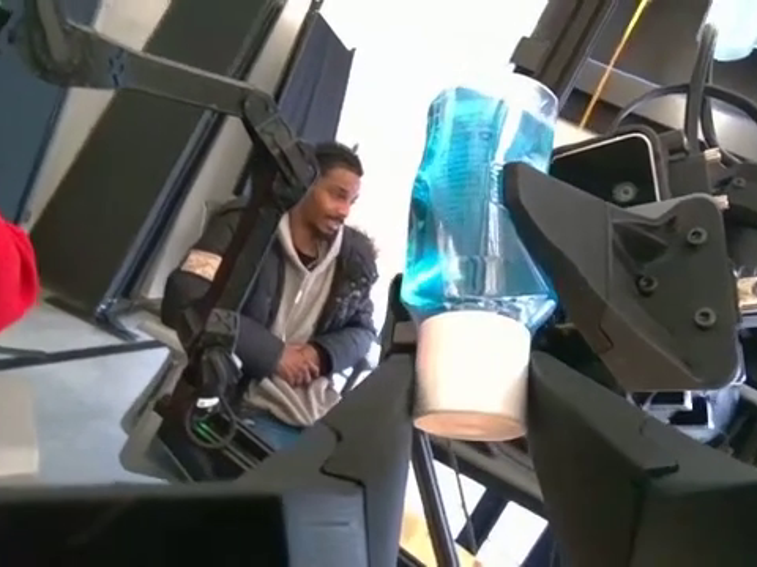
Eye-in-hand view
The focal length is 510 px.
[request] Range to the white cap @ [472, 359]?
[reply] 9.1cm
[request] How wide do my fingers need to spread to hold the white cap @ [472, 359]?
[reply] 2.0cm
